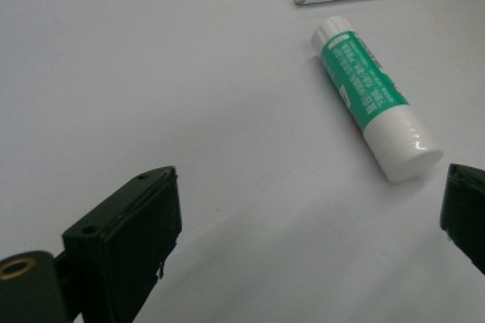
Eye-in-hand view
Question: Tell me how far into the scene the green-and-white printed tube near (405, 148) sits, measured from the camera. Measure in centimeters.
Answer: 12.4 cm.

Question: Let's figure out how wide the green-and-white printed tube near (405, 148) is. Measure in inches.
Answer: 0.9 in.

